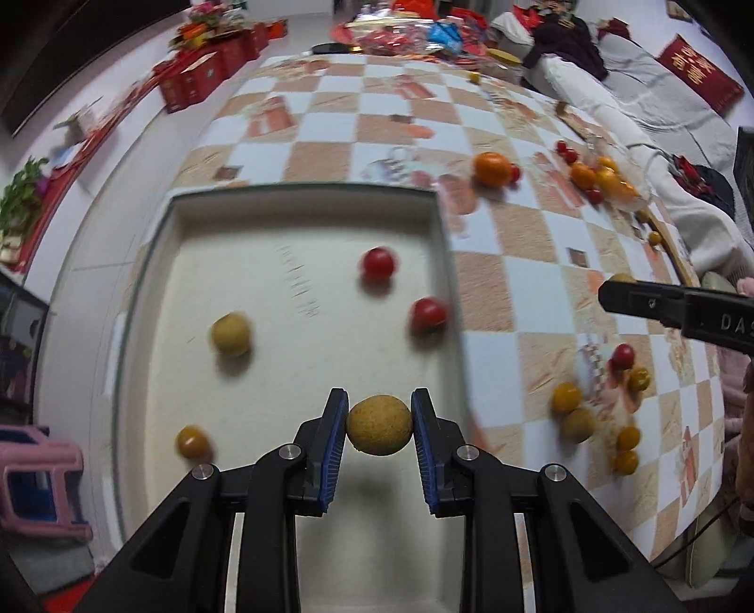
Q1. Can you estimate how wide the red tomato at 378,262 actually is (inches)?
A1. 0.9 in

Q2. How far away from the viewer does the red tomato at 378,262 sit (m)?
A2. 0.180 m

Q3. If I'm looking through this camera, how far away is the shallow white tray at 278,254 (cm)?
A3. 19.4 cm

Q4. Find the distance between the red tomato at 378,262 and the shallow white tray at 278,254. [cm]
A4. 7.3 cm

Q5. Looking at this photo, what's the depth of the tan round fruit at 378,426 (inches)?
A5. 4.0 in

